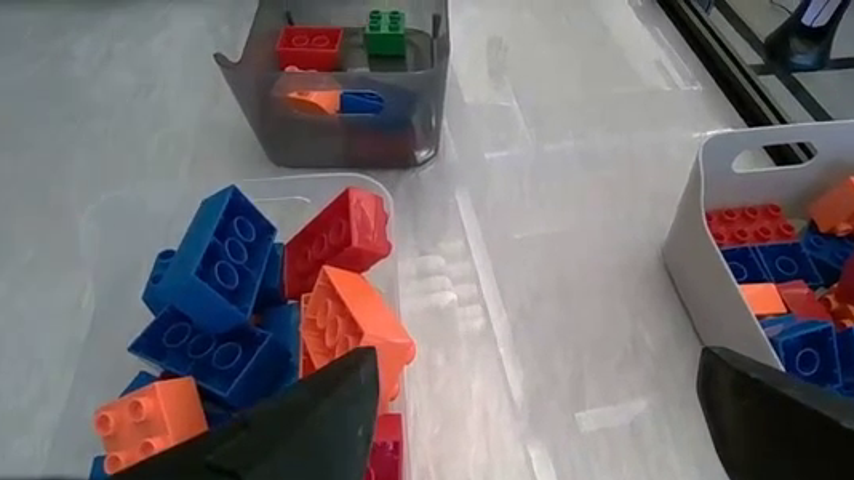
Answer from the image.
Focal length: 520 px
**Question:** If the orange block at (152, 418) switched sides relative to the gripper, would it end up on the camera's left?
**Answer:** No

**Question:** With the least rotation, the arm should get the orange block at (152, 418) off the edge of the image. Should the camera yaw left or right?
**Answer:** Right

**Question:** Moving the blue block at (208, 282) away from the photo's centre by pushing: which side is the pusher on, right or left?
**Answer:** Right

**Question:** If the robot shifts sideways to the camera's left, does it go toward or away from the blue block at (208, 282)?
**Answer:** Toward

